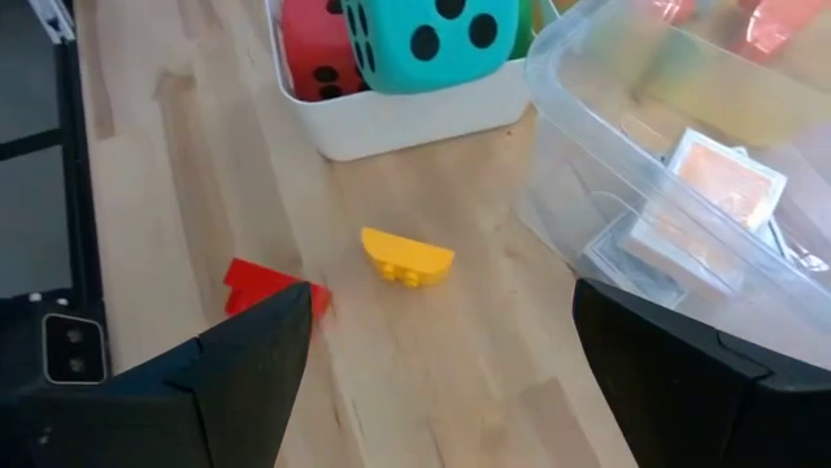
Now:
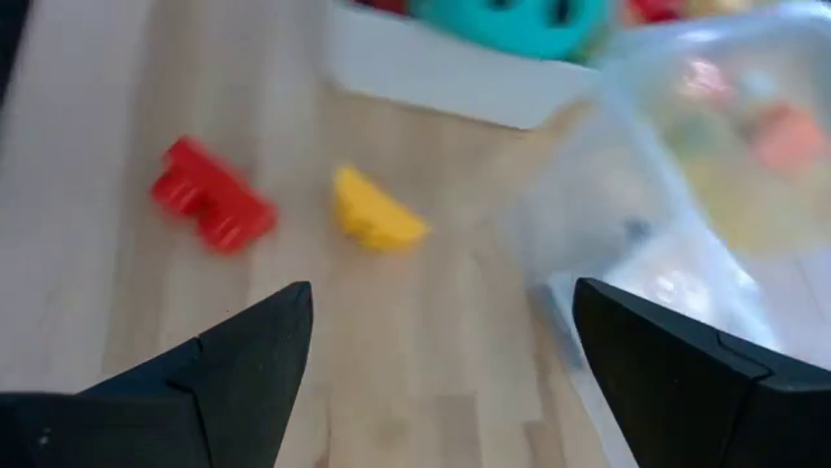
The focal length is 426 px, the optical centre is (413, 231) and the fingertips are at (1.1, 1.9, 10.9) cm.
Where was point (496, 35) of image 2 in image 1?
[438, 77]
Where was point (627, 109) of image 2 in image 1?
[571, 99]
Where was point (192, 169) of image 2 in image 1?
[249, 284]
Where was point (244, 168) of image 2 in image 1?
[289, 264]
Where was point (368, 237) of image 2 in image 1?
[407, 279]
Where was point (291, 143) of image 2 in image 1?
[318, 227]
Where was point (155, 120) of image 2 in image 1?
[207, 251]
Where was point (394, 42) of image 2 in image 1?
[361, 113]
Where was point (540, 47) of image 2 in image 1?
[482, 66]
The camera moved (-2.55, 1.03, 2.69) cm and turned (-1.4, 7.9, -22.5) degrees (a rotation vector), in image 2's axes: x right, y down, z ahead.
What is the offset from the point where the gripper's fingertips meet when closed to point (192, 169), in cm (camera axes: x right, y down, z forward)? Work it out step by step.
In image 1: (249, 284)
Lens distortion: small
Without the rotation = (249, 284) rotated by (1.4, -7.9, 22.5) degrees = (172, 194)
Parallax in y = 194 - 169 = 25 px
Pixels from centre = 194 - 231 = -37 px
Depth = (focal length * move down - pixels from centre * move ahead) / parallax = (426 * 1.03 - (-37) * 2.69) / 25 = (438.78 - (-99.53)) / 25 = 538.31 / 25 = 21.5 cm
Right of the camera = (x - centre x) * depth / focal length = (192 - 413) * 21.5 / 426 = -11.2 cm
Down from the camera = (y - centre y) * depth / focal length = (169 - 231) * 21.5 / 426 = -3.1 cm
From the fingertips = (right, down, depth) - fingertips = (-11.2, -3.1, 21.5) - (1.1, 1.9, 10.9) = (-12.3, -5.0, 10.6) cm
If I closed now, would that point be between the fingertips? no
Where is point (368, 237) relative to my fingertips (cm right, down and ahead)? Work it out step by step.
In image 1: (407, 279)
Lens distortion: small
Without the rotation = (407, 279) rotated by (1.4, -7.9, 22.5) degrees = (333, 252)
Parallax in x = 333 - 368 = -35 px
Pixels from centre = 333 - 413 = -80 px
Depth = (focal length * move right - pixels from centre * move ahead) / parallax = (426 * (-2.55) - (-80) * 2.69) / (-35) = (-1086.3 - (-215.2)) / (-35) = -871.1 / (-35) = 24.9 cm
Right of the camera = (x - centre x) * depth / focal length = (368 - 413) * 24.9 / 426 = -2.6 cm
Down from the camera = (y - centre y) * depth / focal length = (237 - 231) * 24.9 / 426 = 0.4 cm
From the fingertips = (right, down, depth) - fingertips = (-2.6, 0.4, 24.9) - (1.1, 1.9, 10.9) = (-3.7, -1.5, 14.0) cm
If I closed now, would that point be between the fingertips? no
